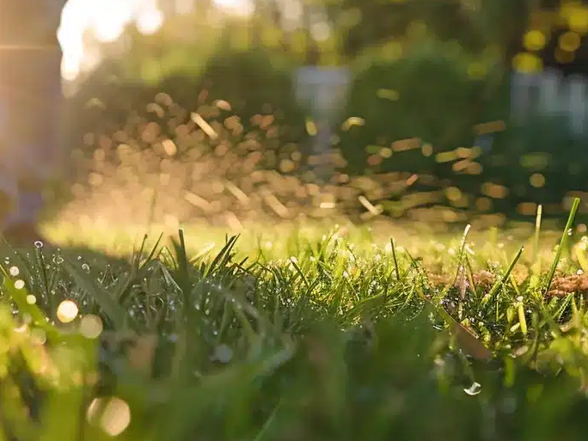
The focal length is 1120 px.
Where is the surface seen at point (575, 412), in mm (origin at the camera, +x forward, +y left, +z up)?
(1020, -243, -167)

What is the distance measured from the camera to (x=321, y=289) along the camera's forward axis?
172 cm

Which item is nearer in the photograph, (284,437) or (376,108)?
(284,437)

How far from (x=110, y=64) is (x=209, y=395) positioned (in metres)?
8.20

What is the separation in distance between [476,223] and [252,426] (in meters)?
4.60

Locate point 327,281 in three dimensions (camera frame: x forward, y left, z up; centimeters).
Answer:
(179, -5, -10)

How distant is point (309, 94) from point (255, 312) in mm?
8695

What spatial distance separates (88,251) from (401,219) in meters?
3.39

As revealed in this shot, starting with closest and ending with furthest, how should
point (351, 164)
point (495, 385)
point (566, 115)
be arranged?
point (495, 385), point (351, 164), point (566, 115)

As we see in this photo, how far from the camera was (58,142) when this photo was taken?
3173mm

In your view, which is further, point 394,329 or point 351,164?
point 351,164

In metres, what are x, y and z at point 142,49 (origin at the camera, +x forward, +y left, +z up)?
(16.37, 2.24, 2.53)

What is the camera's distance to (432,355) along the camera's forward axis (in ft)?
3.83

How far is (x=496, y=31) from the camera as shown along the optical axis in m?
12.4

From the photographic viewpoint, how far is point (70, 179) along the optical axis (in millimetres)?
7558

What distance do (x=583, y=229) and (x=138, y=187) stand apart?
282cm

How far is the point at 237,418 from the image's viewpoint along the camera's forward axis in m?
0.86

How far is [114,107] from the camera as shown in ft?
25.0

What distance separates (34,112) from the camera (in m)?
3.05

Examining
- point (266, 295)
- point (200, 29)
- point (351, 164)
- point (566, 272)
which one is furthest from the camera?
point (200, 29)

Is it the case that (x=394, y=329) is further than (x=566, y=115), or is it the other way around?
(x=566, y=115)

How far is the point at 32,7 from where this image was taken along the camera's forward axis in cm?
302

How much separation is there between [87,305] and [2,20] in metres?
1.75
